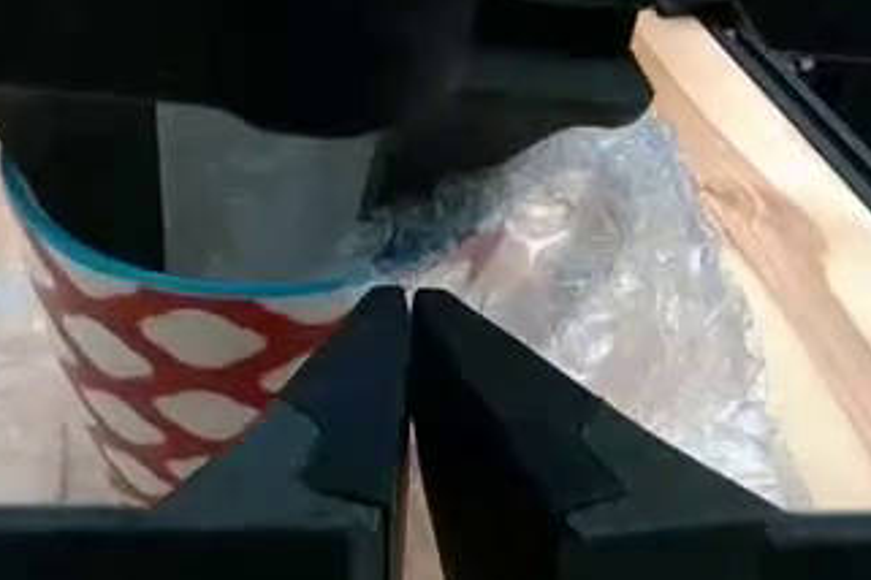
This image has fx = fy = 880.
image from the wrist: is it up or down to get on the red-and-white mug at (175, 372) -> down
So is the red-and-white mug at (175, 372) left of the fingers, or right of them? -> left
How far in front of the tool tip does the red-and-white mug at (175, 372) sit along the gripper's pointing direction, ignoring sideways offset, in inches? Round it. -> 1 in
